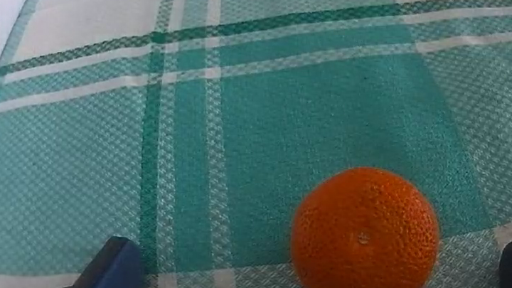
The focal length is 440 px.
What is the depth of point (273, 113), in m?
0.14
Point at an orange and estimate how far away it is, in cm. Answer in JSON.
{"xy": [363, 233], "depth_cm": 9.0}
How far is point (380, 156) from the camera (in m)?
0.13
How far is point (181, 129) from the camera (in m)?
0.14
